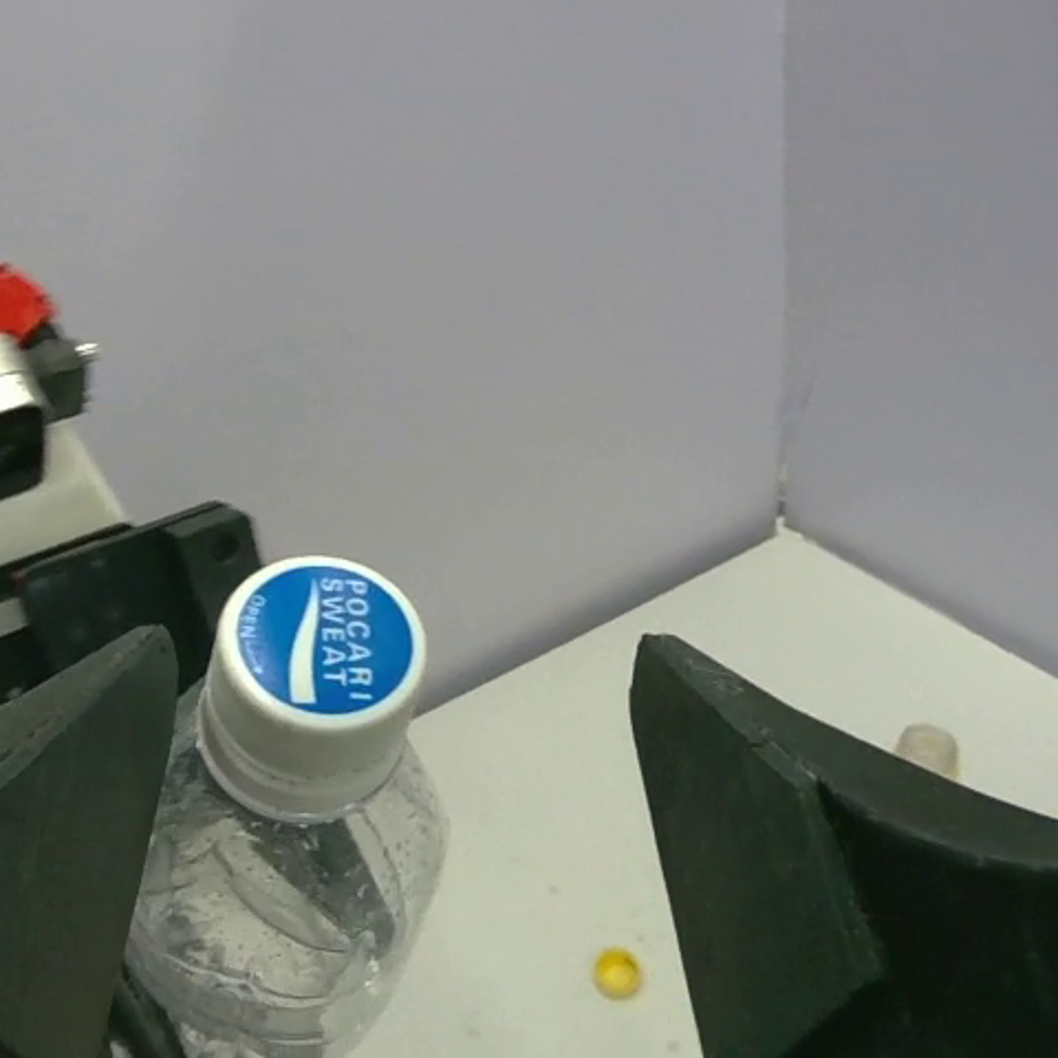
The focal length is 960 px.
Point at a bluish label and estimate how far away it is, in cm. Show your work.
Pixel: (327, 638)
Edges: (246, 600), (402, 678)
Size in pixels = √((402 − 246)² + (678 − 600)²) = 174 px
Real size ≈ 2.5 cm
Depth = focal length × real size ÷ size in pixels = 960 × 2.5 ÷ 174 = 13.8 cm
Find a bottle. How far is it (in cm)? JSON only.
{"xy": [300, 825], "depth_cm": 15.6}
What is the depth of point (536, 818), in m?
0.76
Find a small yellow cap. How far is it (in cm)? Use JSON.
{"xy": [618, 970], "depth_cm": 63.9}
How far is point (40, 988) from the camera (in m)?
0.10
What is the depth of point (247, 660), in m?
0.13
